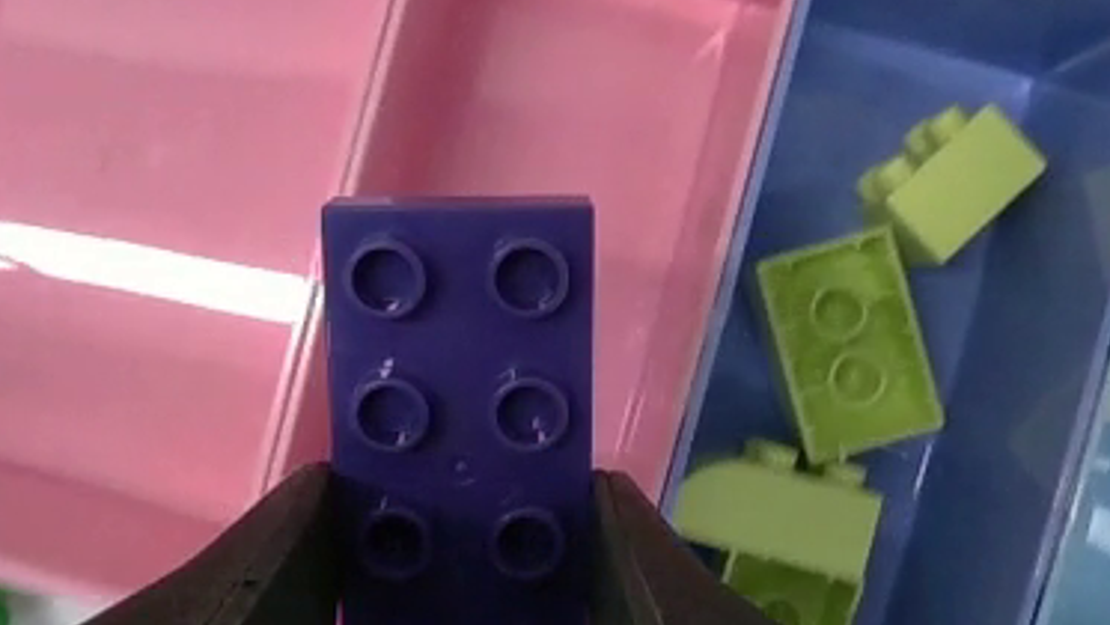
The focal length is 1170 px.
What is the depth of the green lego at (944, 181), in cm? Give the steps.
Real span ≈ 3.4 cm
Edges: (895, 227), (1011, 120)
Apparent span = sqrt((1011 - 895)^2 + (227 - 120)^2) = 158 px
Depth = focal length * real span / apparent span = 1170 * 3.4 / 158 = 25.2 cm
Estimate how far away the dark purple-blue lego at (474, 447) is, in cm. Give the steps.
Real span ≈ 3.0 cm
Edges: (334, 447), (590, 447)
Apparent span = 590 - 334 = 256 px
Depth = focal length * real span / apparent span = 1170 * 3.0 / 256 = 13.7 cm
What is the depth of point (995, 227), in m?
0.283
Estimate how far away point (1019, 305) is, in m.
0.259
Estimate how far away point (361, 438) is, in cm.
13.5
